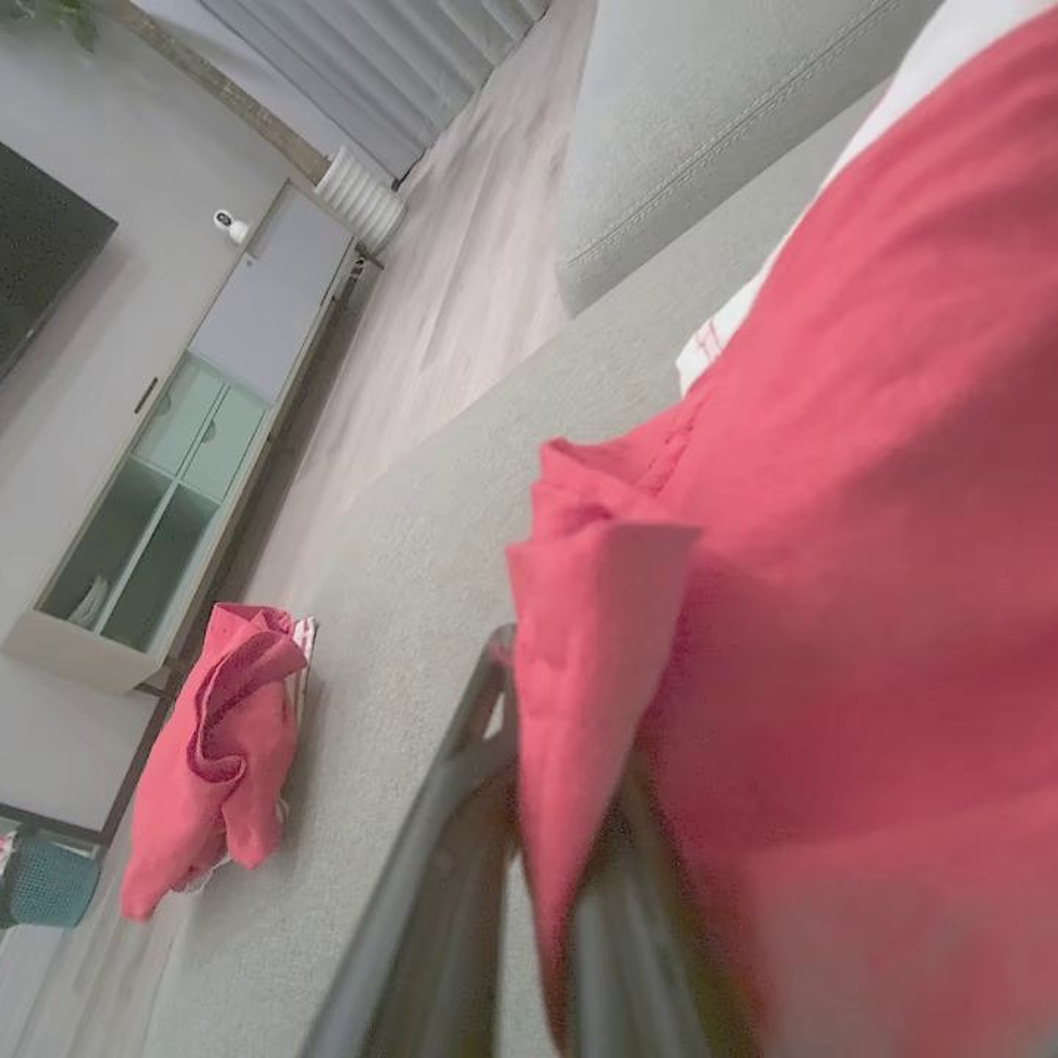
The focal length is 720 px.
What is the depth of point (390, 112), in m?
3.61
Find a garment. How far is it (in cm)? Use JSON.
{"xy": [218, 761], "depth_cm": 34.4}
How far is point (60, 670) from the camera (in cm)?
214.2
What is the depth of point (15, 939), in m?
2.43
